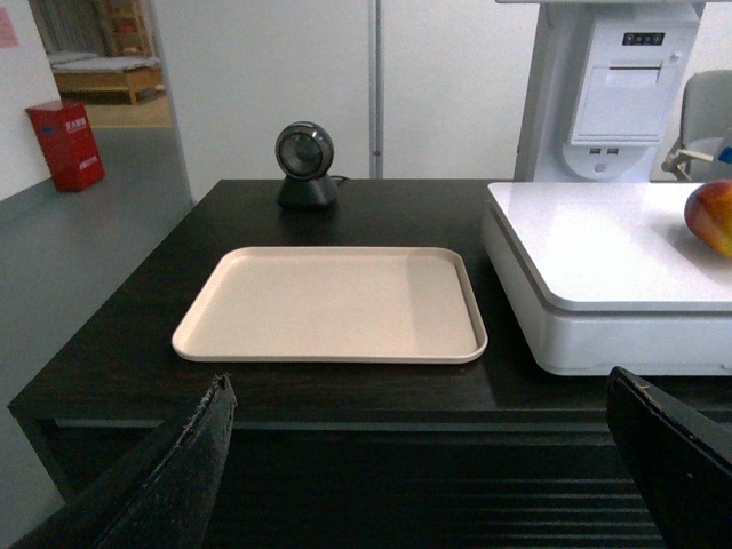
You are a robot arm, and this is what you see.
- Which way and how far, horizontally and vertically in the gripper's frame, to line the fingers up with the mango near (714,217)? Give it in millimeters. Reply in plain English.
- The in-plane displacement from the gripper axis to the mango near (714,217) amounts to 289 millimeters right and 84 millimeters down.
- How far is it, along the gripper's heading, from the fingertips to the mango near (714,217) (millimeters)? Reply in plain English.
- Only counting the approach direction, the mango near (714,217) is forward of the fingertip plane by 298 millimeters.
